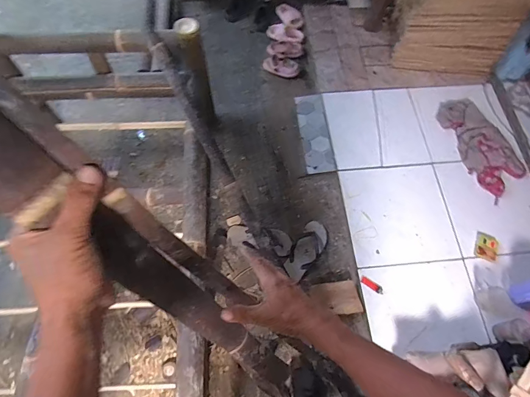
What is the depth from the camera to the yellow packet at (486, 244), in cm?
128.1
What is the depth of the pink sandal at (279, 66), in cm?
160.4
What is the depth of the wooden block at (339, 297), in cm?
123.0
